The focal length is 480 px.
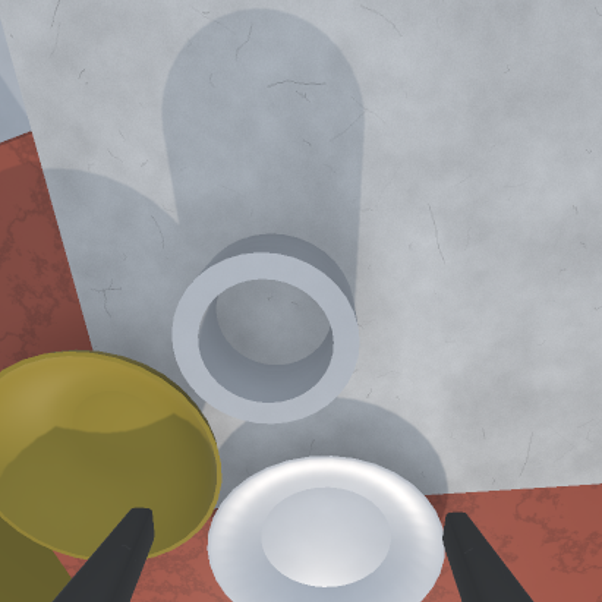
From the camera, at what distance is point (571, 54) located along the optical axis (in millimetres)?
255

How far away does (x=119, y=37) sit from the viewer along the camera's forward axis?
0.864ft

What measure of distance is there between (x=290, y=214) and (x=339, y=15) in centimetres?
10.9

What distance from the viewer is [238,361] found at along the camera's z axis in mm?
314

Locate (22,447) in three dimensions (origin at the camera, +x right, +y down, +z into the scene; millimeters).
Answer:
(-192, 101, 338)

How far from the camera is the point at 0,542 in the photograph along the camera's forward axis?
65.6 centimetres

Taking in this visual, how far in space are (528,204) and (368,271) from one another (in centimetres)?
10.3

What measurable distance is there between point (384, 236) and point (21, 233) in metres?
0.23

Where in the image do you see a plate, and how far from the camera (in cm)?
(325, 545), 37.3 cm

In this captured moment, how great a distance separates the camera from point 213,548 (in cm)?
36.2

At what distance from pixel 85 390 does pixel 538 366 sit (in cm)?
31.0

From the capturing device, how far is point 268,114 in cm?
27.3

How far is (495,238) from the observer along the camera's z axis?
0.29 meters

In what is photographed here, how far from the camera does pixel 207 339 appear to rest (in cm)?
28.9

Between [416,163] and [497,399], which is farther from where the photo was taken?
[497,399]

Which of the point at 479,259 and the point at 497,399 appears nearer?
the point at 479,259

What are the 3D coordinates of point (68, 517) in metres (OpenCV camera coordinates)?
(-0.166, 0.155, 0.347)

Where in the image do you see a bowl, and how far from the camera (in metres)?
[91,451], 0.352 metres
